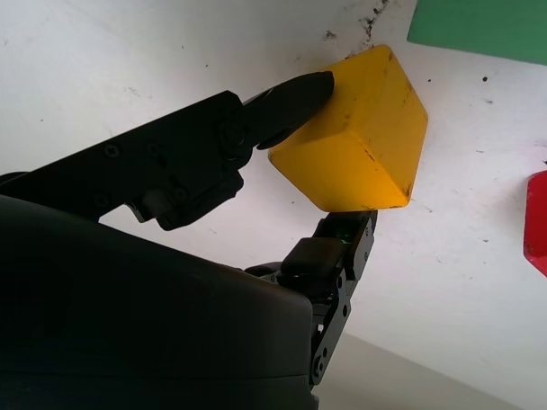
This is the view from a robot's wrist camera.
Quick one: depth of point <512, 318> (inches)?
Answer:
13.8 in
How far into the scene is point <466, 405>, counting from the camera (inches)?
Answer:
34.4 in
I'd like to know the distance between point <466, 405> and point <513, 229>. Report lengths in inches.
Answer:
34.9 in
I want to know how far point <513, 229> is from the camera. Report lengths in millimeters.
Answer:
221 mm
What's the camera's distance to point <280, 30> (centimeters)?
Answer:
15.7 cm
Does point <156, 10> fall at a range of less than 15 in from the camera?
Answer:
yes
